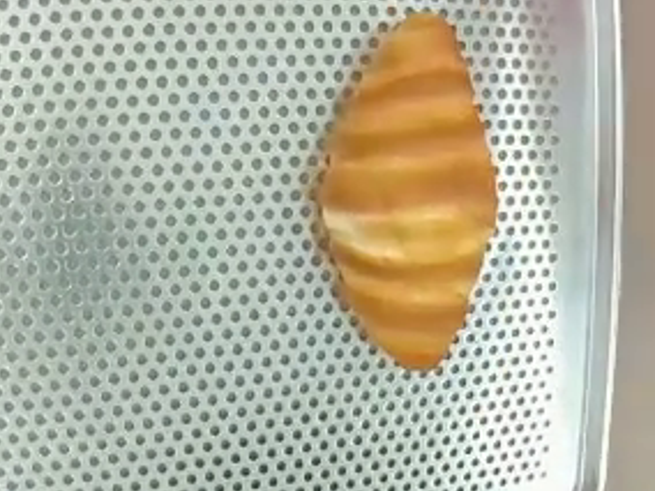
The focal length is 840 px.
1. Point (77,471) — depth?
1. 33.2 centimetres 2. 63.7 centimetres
1.
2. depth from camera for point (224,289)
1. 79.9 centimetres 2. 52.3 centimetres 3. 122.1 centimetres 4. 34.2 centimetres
4.
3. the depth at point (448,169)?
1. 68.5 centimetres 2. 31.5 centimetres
2.
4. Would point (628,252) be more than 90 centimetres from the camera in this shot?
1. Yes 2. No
2.
